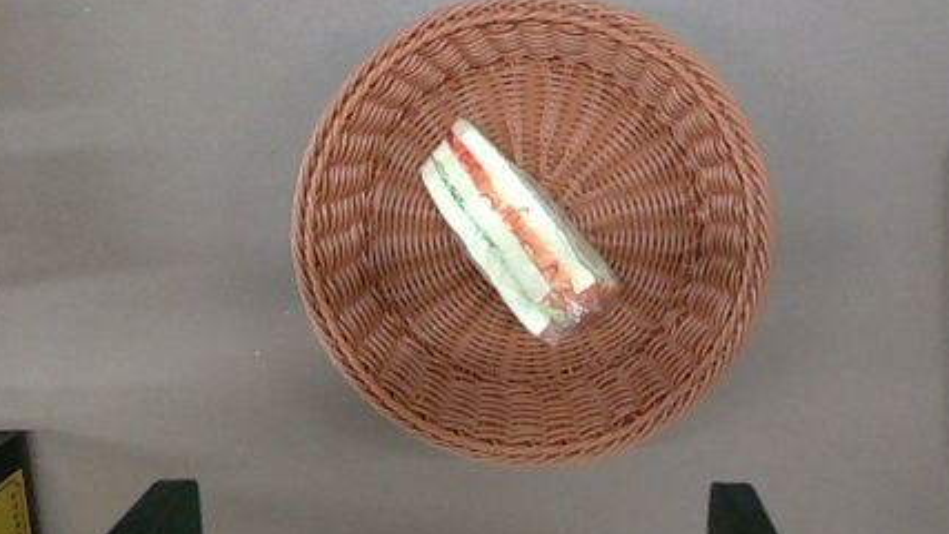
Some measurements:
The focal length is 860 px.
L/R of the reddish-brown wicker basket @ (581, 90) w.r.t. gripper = right
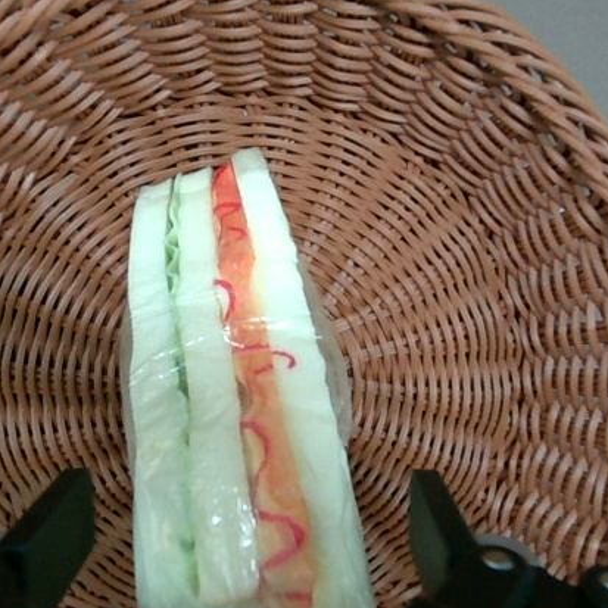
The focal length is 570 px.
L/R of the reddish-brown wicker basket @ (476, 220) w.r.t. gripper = right
